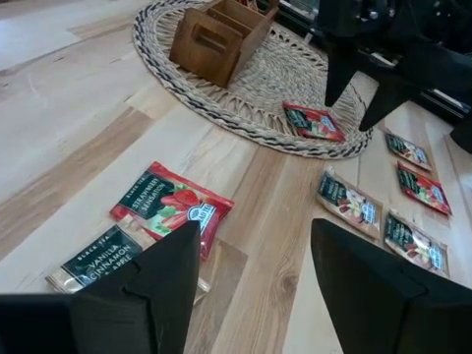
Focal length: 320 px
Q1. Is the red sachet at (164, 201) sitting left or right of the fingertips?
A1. Left!

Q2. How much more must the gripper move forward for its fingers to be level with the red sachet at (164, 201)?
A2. Around 13.1 centimetres forward.

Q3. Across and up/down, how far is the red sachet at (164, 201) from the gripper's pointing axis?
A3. Go 6.1 centimetres left and 4.5 centimetres down.

